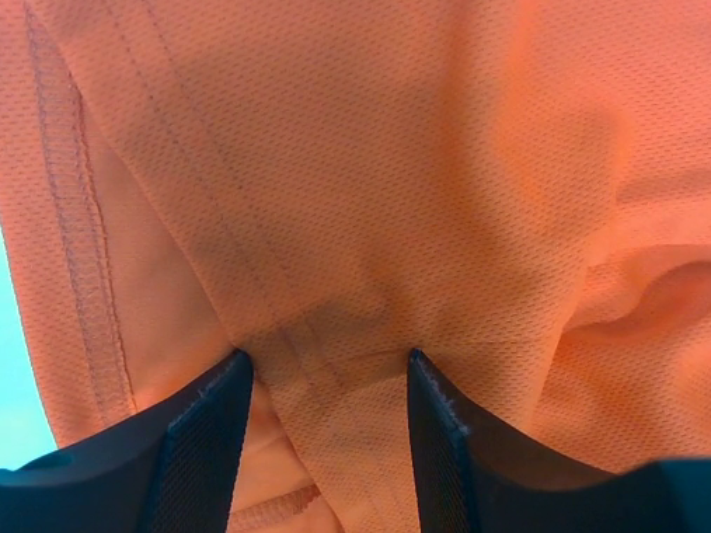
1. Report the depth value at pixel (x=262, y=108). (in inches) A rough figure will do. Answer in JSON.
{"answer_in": 5}
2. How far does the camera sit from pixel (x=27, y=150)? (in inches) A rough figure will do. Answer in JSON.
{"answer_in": 5}
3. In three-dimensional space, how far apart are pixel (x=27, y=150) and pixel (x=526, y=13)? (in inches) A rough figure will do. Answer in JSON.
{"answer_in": 4}
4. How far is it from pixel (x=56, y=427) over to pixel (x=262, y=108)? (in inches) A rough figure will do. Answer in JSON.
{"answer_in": 4}
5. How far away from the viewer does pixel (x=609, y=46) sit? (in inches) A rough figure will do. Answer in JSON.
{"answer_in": 5}
